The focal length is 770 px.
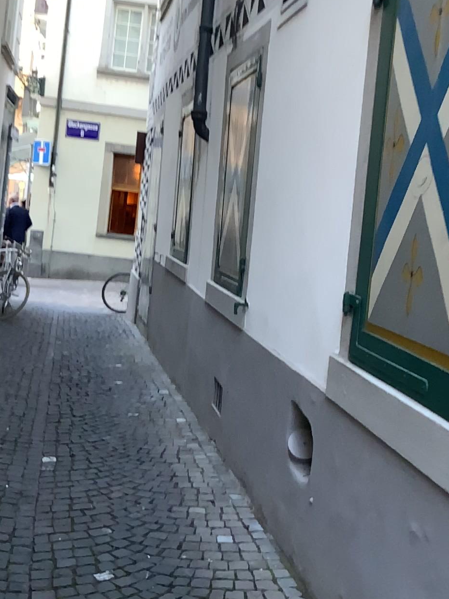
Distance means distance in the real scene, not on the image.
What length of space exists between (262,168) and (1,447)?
2.15m

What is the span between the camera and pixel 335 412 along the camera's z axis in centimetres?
290

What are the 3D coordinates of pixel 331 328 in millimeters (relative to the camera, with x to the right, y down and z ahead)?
(427, 115, 3065)

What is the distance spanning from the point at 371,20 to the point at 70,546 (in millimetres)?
2434

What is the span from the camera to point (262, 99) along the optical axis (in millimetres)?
4348

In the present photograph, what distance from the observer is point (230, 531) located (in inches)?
141

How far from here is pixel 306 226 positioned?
11.3 feet

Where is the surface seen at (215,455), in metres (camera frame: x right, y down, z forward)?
(-0.05, 0.94, 4.79)

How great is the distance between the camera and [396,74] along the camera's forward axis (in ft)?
8.26

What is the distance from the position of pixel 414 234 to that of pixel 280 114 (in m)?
1.85

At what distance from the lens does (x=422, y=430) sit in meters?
2.18

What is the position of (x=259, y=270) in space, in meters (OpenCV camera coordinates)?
(0.19, -0.16, 4.17)

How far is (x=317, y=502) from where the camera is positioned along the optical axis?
3042 millimetres

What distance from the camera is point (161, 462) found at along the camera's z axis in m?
4.52

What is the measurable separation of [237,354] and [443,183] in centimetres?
250

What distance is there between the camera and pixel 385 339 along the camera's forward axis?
2.50 meters
